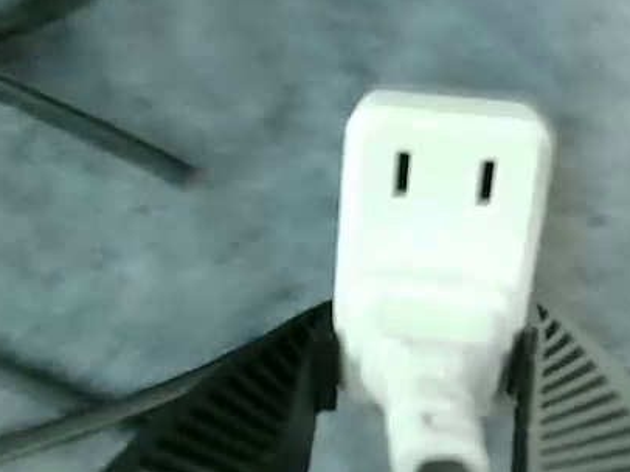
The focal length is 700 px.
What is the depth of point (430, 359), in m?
0.099
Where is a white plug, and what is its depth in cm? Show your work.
Position in the image: (444, 185)
Opposite edges: (336, 288), (529, 308)
Size in pixels = √((529 - 336)² + (308 - 288)²) = 194 px
True size ≈ 3.0 cm
Depth = focal length · true size / size in pixels = 700 · 3.0 / 194 = 10.8 cm
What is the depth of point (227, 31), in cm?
11.4
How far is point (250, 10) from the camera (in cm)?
11.2
